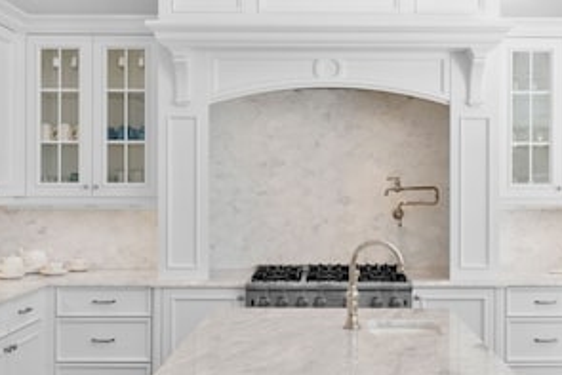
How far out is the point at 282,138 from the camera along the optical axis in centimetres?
511

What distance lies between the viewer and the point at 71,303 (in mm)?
4571

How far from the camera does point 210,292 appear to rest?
447cm

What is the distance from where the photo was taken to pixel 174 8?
447cm

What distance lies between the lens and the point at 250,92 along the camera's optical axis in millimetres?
4591

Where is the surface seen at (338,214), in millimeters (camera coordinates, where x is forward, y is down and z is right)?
(5088, 167, 360)

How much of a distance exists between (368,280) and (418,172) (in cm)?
98

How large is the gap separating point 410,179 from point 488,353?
262 cm

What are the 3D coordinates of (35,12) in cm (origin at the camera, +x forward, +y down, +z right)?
(519, -108, -151)

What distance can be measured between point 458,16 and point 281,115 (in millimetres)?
1292

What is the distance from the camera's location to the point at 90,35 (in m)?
4.85

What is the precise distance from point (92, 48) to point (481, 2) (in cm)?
224

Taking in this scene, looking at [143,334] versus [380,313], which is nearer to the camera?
[380,313]

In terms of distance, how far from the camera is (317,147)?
16.7 feet

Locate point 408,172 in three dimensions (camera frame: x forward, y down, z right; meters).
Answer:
(5.07, -0.10, 0.80)

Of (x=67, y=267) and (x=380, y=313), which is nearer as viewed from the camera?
(x=380, y=313)

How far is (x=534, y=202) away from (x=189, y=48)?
85.9 inches

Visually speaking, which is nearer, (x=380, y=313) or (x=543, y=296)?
(x=380, y=313)

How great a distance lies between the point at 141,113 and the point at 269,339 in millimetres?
2484

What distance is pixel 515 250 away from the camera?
507cm

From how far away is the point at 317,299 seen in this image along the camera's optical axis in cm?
432
